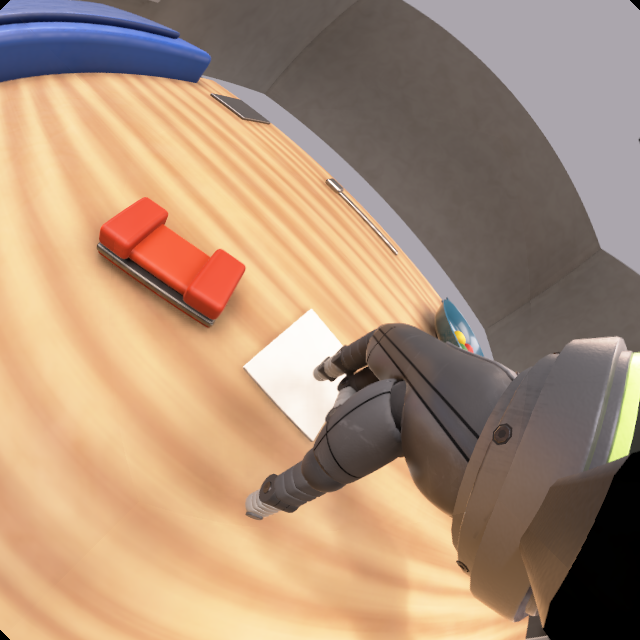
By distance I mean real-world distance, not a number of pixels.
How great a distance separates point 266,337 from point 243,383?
0.145 feet

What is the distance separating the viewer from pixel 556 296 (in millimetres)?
4503

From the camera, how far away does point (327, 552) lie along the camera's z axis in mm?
128

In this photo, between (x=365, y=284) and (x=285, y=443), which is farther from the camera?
(x=365, y=284)

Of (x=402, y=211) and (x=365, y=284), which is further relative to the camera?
(x=402, y=211)

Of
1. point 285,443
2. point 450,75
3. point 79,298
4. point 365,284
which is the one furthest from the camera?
point 450,75

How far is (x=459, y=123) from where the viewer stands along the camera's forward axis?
391.8 cm

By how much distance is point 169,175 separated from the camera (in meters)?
0.210

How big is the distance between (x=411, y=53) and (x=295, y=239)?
6485 millimetres

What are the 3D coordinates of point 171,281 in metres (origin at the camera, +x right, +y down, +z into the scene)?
(-0.089, -0.023, 0.143)

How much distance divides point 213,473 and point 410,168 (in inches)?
238.48

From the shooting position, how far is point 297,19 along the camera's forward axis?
9.122ft

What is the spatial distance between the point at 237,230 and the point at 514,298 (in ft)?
23.352

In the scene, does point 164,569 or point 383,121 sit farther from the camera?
point 383,121

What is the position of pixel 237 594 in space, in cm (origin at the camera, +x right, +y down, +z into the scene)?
(-4.3, 14.3, 8.2)

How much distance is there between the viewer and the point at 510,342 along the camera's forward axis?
4996 millimetres

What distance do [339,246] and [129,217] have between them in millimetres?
288

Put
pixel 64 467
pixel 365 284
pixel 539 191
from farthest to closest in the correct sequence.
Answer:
pixel 539 191 > pixel 365 284 > pixel 64 467

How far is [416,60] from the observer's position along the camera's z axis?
3402 millimetres

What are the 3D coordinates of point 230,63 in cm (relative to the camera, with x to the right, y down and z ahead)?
(-162.4, -465.5, 308.0)

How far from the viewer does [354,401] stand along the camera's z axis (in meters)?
0.079

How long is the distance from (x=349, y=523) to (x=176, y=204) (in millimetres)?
291

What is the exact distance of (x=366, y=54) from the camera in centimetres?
361.9
